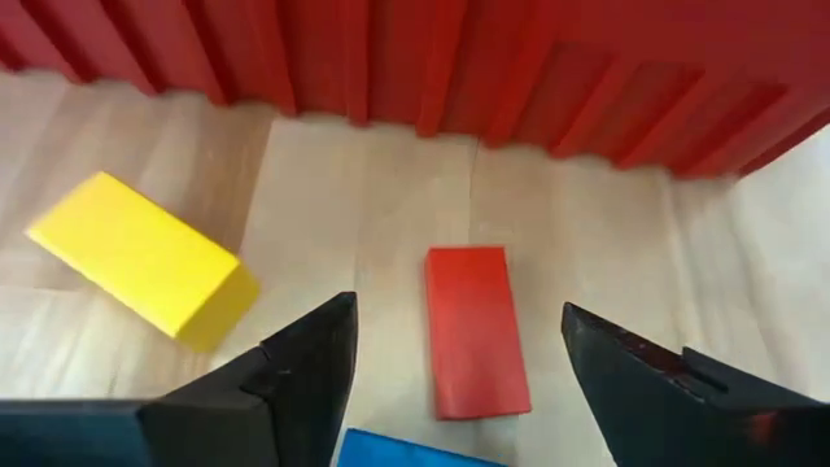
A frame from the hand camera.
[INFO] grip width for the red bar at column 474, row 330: 0.031m
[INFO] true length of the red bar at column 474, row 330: 0.061m
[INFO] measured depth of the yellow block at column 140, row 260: 0.131m
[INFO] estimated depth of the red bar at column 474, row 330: 0.148m
